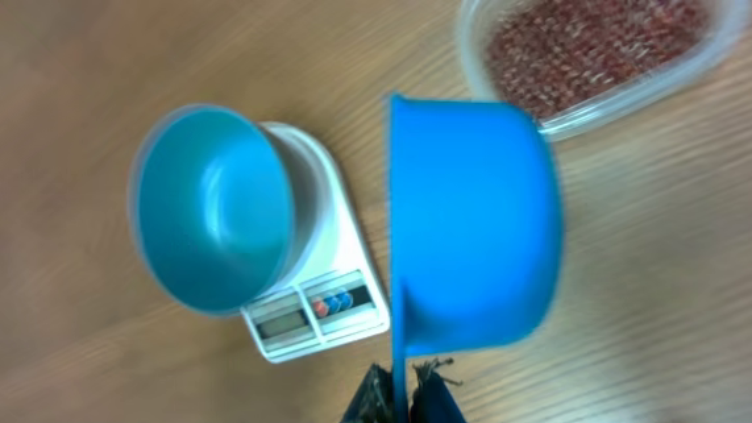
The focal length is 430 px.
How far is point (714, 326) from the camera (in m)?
0.313
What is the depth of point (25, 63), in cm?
56.9
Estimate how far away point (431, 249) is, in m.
0.101
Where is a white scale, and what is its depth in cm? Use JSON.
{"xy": [320, 310], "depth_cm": 40.9}
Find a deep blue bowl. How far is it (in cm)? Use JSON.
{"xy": [212, 210], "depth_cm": 41.2}
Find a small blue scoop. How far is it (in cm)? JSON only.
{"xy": [476, 211], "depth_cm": 10.4}
